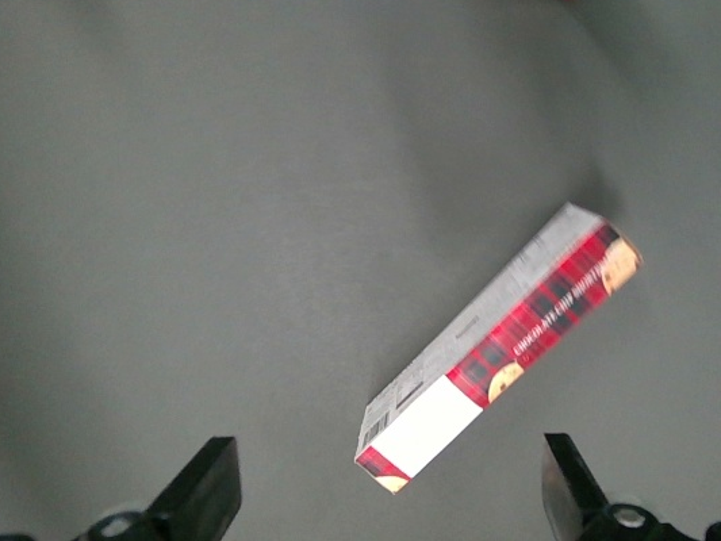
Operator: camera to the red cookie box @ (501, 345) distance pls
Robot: 33.5 centimetres
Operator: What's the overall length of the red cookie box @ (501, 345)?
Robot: 22.7 centimetres
